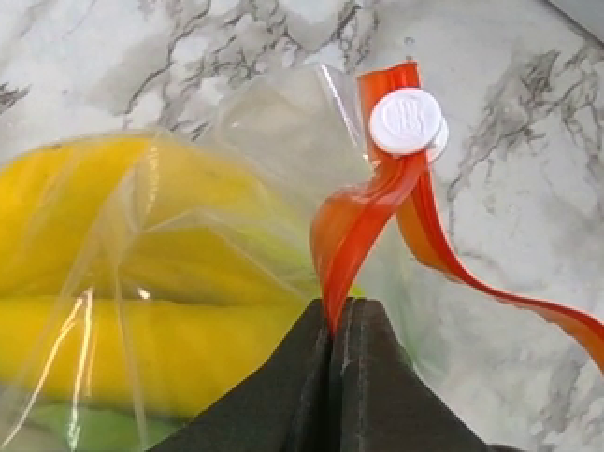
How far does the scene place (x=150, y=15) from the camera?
1.384 feet

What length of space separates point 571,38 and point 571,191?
0.107m

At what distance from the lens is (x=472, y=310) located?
41.3 centimetres

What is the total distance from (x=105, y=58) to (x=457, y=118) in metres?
0.190

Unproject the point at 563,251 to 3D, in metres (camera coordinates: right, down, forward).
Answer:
(0.147, 0.014, 0.442)

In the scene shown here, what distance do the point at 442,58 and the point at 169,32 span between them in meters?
0.155

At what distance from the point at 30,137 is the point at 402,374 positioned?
1.042ft

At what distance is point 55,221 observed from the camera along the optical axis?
29.1 centimetres

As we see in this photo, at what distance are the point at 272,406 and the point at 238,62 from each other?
350mm

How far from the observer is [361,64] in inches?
17.57

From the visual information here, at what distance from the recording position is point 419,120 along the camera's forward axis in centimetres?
15.0

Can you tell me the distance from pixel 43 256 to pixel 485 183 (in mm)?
246

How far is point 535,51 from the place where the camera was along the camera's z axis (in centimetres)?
48.4

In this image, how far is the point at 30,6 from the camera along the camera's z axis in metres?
0.406

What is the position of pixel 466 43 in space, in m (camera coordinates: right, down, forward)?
(0.098, -0.108, 0.472)

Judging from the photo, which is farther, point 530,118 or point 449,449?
point 530,118

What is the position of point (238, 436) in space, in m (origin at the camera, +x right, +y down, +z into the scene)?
(-0.006, 0.022, 0.085)

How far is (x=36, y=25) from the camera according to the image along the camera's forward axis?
1.323 ft

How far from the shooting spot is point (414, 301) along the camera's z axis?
1.330ft
